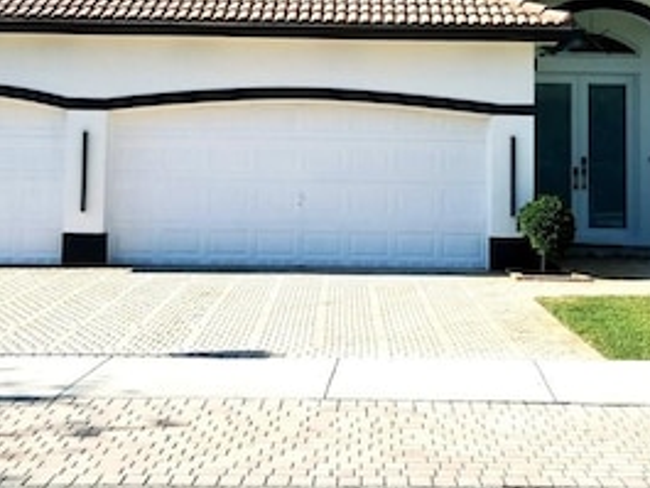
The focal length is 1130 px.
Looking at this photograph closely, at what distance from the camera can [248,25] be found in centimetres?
1528

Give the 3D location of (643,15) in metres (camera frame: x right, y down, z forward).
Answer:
(4.96, -3.53, 17.05)

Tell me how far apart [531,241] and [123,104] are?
5.97 meters

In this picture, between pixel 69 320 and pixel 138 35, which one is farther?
pixel 138 35

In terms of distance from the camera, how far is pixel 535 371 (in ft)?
30.3

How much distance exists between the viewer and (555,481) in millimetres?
6456

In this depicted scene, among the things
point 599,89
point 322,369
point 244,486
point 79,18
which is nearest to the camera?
point 244,486

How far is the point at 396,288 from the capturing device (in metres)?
14.3

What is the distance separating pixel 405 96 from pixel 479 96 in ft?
3.41

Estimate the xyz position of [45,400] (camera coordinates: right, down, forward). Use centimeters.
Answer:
(-199, 110, 841)

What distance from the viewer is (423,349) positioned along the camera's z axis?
1023 cm

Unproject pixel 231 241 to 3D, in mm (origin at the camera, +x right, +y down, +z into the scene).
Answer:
(-1311, -53, 16205)

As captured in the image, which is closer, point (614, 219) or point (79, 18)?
point (79, 18)

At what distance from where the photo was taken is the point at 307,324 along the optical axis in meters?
11.5

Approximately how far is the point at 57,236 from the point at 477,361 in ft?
27.3

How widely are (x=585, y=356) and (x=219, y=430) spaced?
3.67 metres

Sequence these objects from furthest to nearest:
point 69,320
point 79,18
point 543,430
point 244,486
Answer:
point 79,18
point 69,320
point 543,430
point 244,486

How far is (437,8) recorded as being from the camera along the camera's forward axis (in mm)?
15668

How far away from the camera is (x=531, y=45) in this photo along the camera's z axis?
1555 cm

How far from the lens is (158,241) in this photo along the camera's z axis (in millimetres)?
16279

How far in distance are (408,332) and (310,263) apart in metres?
5.13

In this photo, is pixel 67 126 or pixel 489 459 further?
pixel 67 126

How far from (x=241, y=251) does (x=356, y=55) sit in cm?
322
